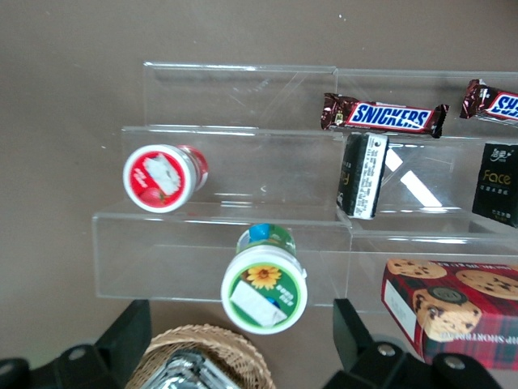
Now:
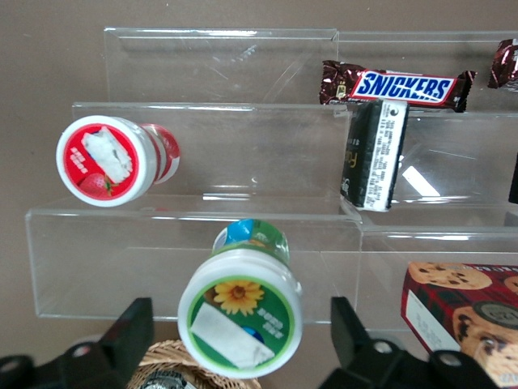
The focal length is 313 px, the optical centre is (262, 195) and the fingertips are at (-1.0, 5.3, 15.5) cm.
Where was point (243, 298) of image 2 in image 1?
[266, 278]
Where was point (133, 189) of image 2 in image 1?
[180, 199]
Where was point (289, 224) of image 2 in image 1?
[295, 227]
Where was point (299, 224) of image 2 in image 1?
[303, 228]
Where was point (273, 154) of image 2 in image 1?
[282, 171]
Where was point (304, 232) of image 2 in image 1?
[307, 235]
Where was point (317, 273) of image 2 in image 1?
[317, 267]
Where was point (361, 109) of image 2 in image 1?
[353, 139]
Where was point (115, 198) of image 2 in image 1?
[166, 206]
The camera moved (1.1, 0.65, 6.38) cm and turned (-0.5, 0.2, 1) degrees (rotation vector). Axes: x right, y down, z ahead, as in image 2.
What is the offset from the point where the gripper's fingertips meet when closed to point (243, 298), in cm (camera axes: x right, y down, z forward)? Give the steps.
Same point in image 1: (266, 278)
Lens distortion: small
With the camera's turn undone = (266, 278) rotated by (0.5, -0.2, -1) degrees = (266, 275)
Parallax in x = 266 - 243 = 23 px
Pixels from centre = 266 - 262 = 4 px
Depth = (focal length * move right - pixels from centre * move ahead) / parallax = (313 * 1.1 - 4 * 6.38) / 23 = (344.3 - 25.52) / 23 = 318.78 / 23 = 13.9 cm
Right of the camera = (x - centre x) * depth / focal length = (243 - 262) * 13.9 / 313 = -0.8 cm
Down from the camera = (y - centre y) * depth / focal length = (298 - 195) * 13.9 / 313 = 4.6 cm
Offset = (right, down, depth) - fingertips = (-0.8, 4.6, 13.9) - (-1.0, 5.3, 15.5) = (0.2, -0.7, -1.6) cm
Would closing now pinch that exact spot? yes
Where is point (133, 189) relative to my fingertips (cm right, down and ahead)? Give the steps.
Same point in image 1: (180, 199)
Lens distortion: small
With the camera's turn undone = (180, 199) rotated by (0.5, -0.2, -1) degrees = (179, 198)
Parallax in x = 179 - 133 = 46 px
Pixels from centre = 179 - 262 = -83 px
Depth = (focal length * move right - pixels from centre * move ahead) / parallax = (313 * 1.1 - (-83) * 6.38) / 46 = (344.3 - (-529.54)) / 46 = 873.84 / 46 = 19.0 cm
Right of the camera = (x - centre x) * depth / focal length = (133 - 262) * 19.0 / 313 = -7.8 cm
Down from the camera = (y - centre y) * depth / focal length = (189 - 195) * 19.0 / 313 = -0.4 cm
Offset = (right, down, depth) - fingertips = (-7.8, -0.4, 19.0) - (-1.0, 5.3, 15.5) = (-6.8, -5.7, 3.5) cm
Would closing now pinch that exact spot? no
